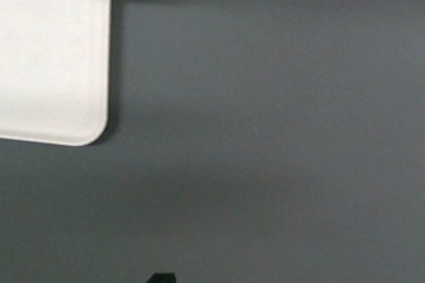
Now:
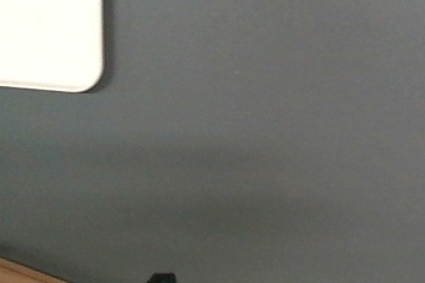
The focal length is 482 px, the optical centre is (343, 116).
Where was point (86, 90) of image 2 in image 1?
[89, 143]
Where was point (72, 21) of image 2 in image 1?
[75, 68]
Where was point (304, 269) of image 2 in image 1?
out of view
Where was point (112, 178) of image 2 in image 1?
[114, 236]
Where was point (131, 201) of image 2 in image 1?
[134, 260]
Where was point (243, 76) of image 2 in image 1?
[263, 133]
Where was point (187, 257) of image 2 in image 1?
out of view
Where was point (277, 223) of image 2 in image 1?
out of view
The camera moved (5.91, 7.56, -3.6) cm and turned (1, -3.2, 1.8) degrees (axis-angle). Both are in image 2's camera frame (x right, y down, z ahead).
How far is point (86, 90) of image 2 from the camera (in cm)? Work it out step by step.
Match in image 1: (89, 143)
Lens distortion: small
With the camera's turn undone = (89, 143) rotated by (-1, 3.2, -1.8) degrees = (123, 158)
Disparity in y = 158 - 90 = 68 px
Pixels from centre = 158 - 116 = 42 px
Depth = (focal length × move down - pixels from centre × move ahead) / disparity = (482 × 7.56 - 42 × (-3.6)) / 68 = (3643.92 - (-151.2)) / 68 = 3795.12 / 68 = 55.8 cm
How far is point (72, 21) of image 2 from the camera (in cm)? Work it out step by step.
Match in image 1: (75, 68)
Lens distortion: small
With the camera's turn undone = (75, 68) rotated by (-1, 3.2, -1.8) degrees = (108, 86)
Disparity in y = 86 - 21 = 65 px
Pixels from centre = 86 - 116 = -30 px
Depth = (focal length × move down - pixels from centre × move ahead) / disparity = (482 × 7.56 - (-30) × (-3.6)) / 65 = (3643.92 - 108) / 65 = 3535.92 / 65 = 54.4 cm
